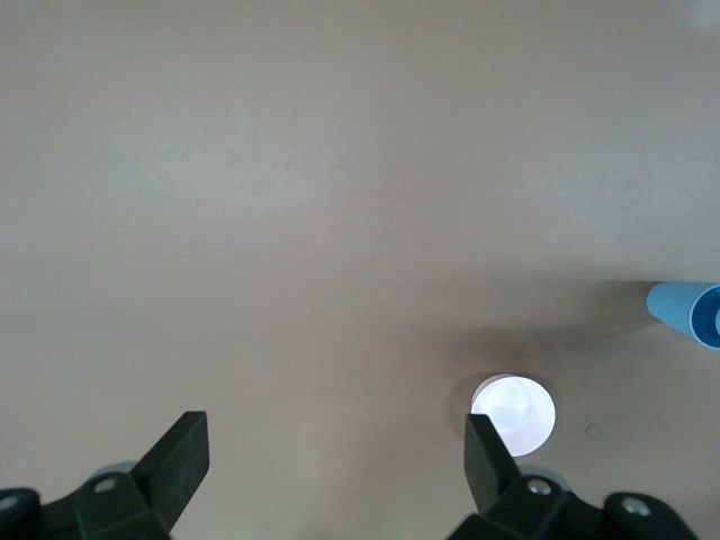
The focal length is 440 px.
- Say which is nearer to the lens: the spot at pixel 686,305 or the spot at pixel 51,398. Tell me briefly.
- The spot at pixel 686,305, by the look of it.
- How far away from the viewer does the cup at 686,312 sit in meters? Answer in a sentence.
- It's about 0.531 meters away.
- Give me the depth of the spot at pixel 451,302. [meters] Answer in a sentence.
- The camera is 0.637 meters from the spot at pixel 451,302.
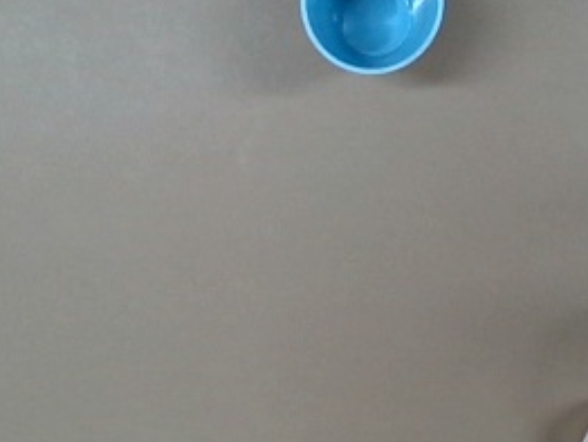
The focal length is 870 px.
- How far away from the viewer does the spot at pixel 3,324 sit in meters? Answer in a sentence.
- It's about 0.665 meters away.
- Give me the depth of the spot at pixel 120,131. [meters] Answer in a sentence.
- The camera is 0.636 meters from the spot at pixel 120,131.
